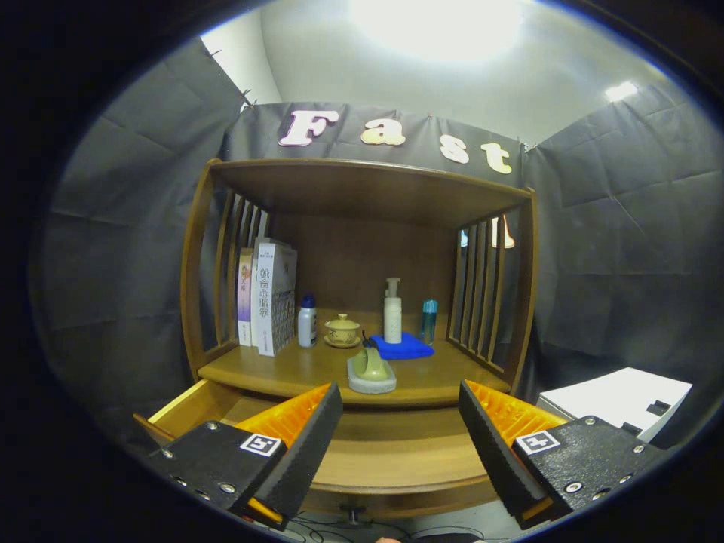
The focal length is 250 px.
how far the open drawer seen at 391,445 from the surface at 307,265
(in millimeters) 527
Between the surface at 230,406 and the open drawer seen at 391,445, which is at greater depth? surface at 230,406
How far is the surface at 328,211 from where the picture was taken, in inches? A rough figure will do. 24
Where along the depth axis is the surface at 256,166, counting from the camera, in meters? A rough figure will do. 0.34
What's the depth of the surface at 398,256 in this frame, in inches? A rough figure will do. 26
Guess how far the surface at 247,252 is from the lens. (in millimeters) 489
